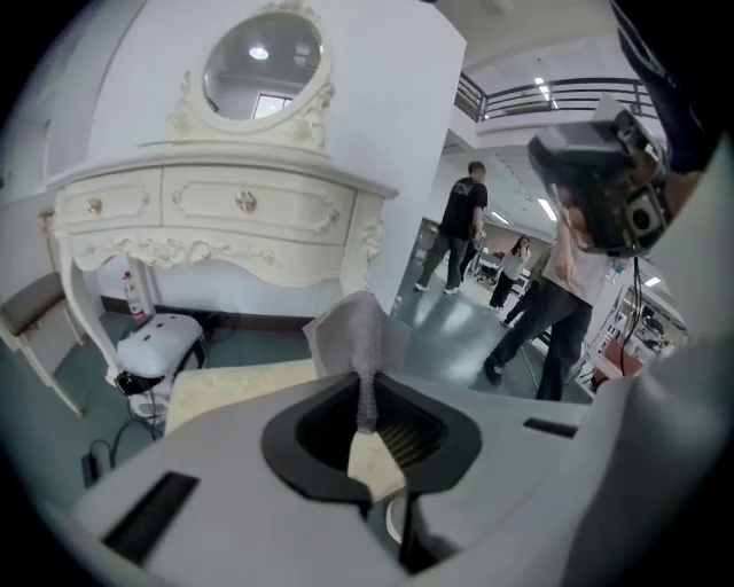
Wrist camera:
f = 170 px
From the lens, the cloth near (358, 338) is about 112 millimeters away.
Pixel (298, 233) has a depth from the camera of 302 millimeters.
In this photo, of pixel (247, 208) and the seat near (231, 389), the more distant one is pixel (247, 208).
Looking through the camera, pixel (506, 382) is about 1127 millimeters away.
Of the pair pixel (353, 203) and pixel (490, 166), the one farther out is pixel (490, 166).
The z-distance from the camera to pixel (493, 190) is 3647 millimeters.
